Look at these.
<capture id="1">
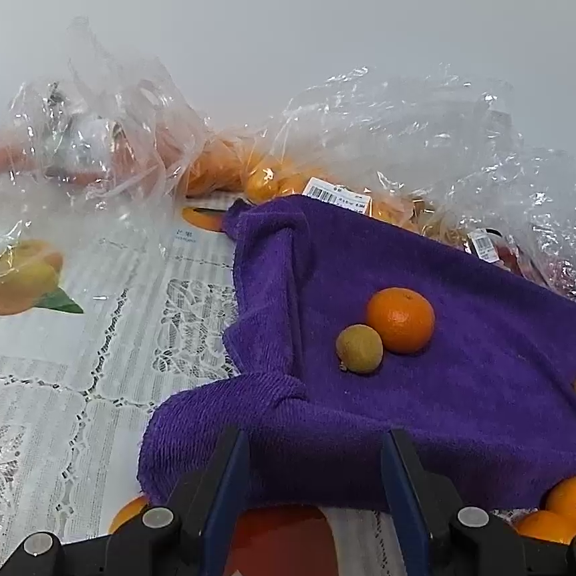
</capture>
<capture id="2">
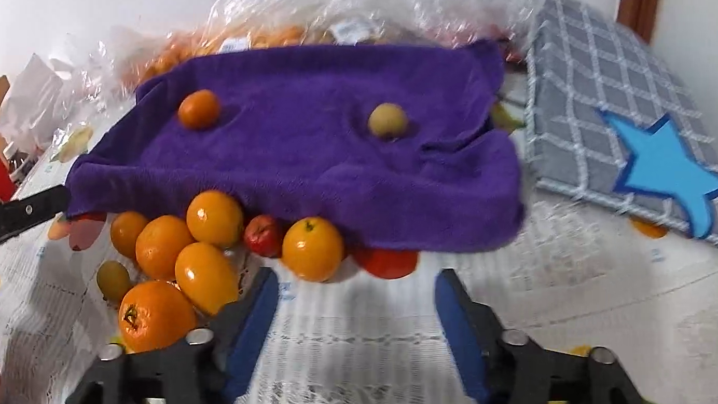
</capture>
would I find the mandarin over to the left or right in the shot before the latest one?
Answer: right
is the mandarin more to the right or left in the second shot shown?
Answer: left
